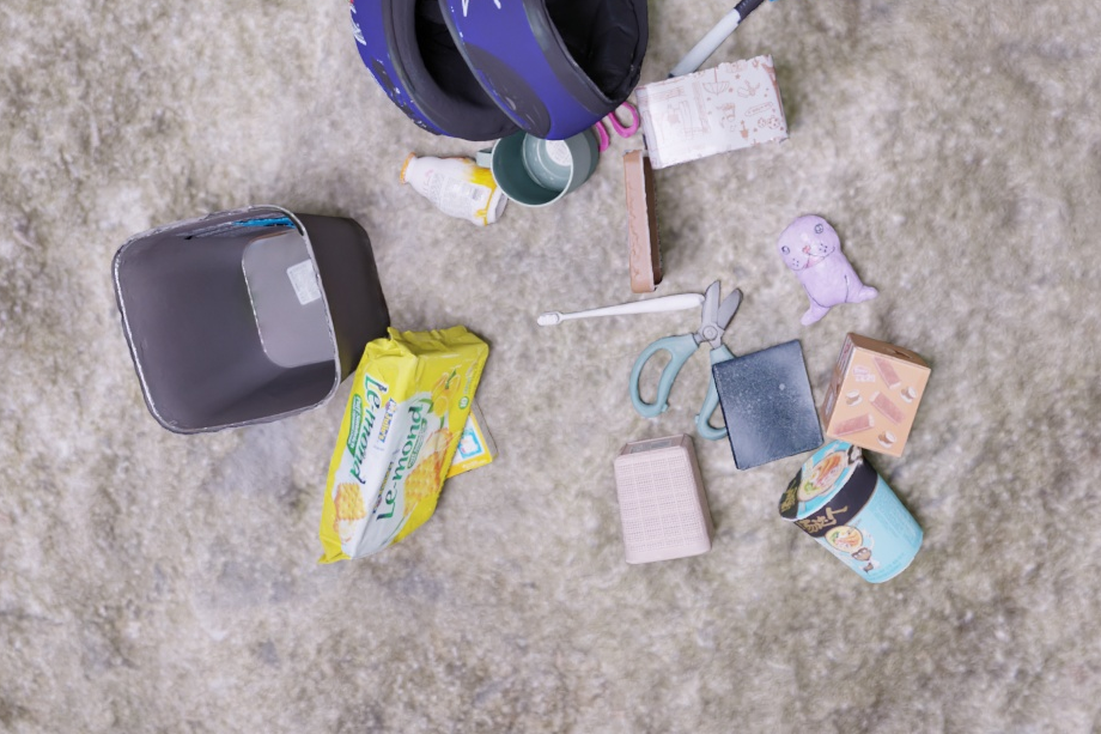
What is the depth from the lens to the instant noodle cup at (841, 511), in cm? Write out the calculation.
Edges: (801, 466), (916, 554)
True span parallel to the image plane ~ 14.8 cm
Span in the image = sqrt((916 - 801)**2 + (554 - 466)**2) = 145 px
Focal length ~ 1100 px
Depth = focal length * true span / span in the image = 1100 * 14.8 / 145 = 112.3 cm
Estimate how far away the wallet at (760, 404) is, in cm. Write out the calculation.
Edges: (755, 351), (782, 458)
True span parallel to the image plane ~ 11.5 cm
Span in the image = sqrt((782 - 755)**2 + (458 - 351)**2) = 110 px
Depth = focal length * true span / span in the image = 1100 * 11.5 / 110 = 115.0 cm
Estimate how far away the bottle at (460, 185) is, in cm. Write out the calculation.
Edges: (405, 159), (504, 208)
True span parallel to the image plane ~ 11.5 cm
Span in the image = sqrt((504 - 405)**2 + (208 - 159)**2) = 110 px
Depth = focal length * true span / span in the image = 1100 * 11.5 / 110 = 115.0 cm
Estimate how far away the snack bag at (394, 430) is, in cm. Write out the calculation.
Edges: (430, 330), (362, 557)
True span parallel to the image plane ~ 24.0 cm
Span in the image = sqrt((430 - 362)**2 + (557 - 330)**2) = 237 px
Depth = focal length * true span / span in the image = 1100 * 24.0 / 237 = 111.4 cm
